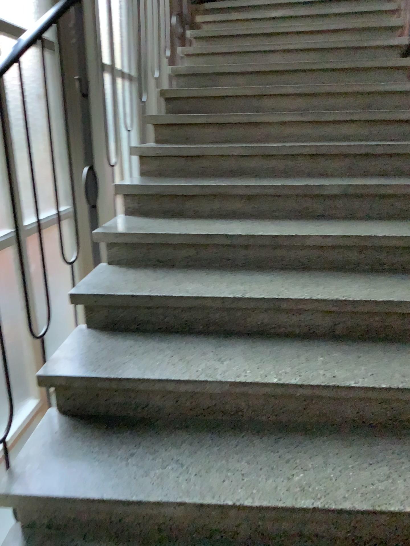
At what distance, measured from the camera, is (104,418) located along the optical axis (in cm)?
145

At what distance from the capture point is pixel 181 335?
1674 millimetres

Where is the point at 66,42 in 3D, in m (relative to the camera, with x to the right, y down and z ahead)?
(-0.75, -1.23, 2.47)

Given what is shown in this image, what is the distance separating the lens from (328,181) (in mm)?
2115

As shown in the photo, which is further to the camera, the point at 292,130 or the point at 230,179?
the point at 292,130

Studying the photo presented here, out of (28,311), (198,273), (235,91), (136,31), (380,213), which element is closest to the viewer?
(28,311)

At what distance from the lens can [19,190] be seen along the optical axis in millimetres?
2477

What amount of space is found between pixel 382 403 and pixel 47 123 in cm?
224

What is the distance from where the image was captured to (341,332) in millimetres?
1632

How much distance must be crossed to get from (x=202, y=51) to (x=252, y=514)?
3295 mm

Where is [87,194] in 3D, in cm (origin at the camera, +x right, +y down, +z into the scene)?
(-62, -39, 240)

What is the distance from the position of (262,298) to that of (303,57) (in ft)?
7.56

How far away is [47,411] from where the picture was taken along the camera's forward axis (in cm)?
149

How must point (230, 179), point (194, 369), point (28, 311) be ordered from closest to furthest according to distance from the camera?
point (194, 369) → point (28, 311) → point (230, 179)

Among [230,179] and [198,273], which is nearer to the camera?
[198,273]

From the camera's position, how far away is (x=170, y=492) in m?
1.16

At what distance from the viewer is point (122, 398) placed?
144 centimetres

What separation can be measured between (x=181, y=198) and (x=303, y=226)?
59cm

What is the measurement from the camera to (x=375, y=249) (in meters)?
1.85

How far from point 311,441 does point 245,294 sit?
55cm

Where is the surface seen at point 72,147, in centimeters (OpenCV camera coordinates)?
(-75, -68, 257)

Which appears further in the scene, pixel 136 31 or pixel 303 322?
pixel 136 31

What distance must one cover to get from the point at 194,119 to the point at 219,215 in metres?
0.93
